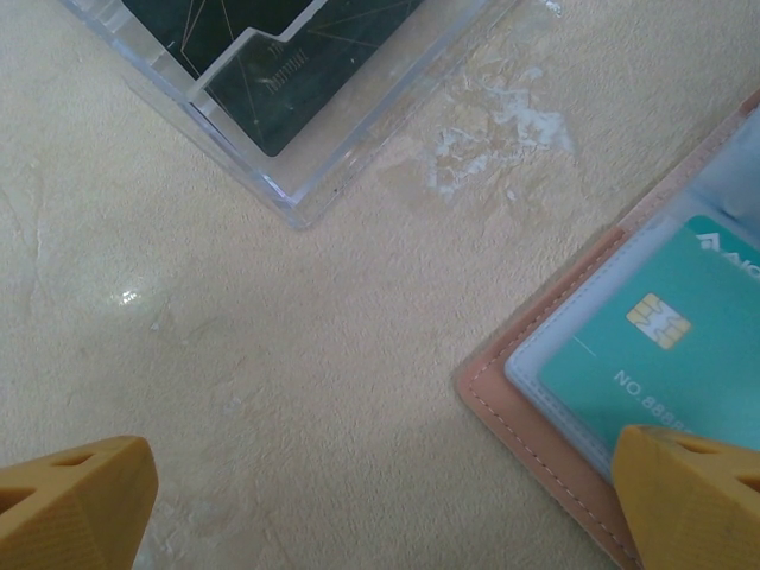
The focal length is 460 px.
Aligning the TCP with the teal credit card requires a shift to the right.
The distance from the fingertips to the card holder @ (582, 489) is 4.8 centimeters.
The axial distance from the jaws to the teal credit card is 1.3 centimeters.
